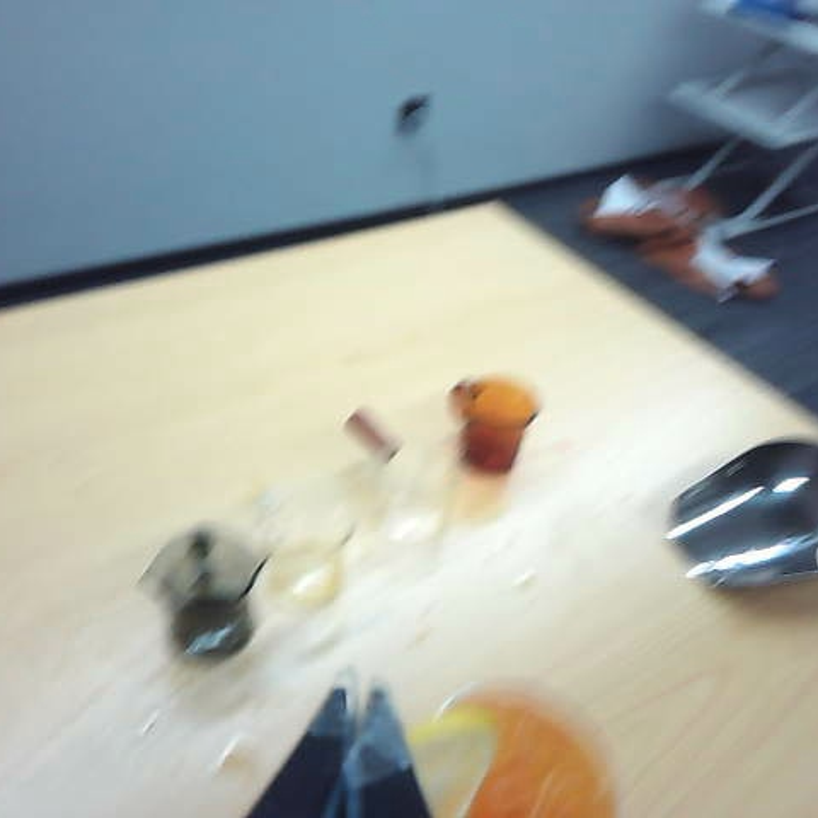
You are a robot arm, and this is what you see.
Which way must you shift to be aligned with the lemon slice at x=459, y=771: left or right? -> right
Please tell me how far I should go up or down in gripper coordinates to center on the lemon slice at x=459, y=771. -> down 5.3 inches
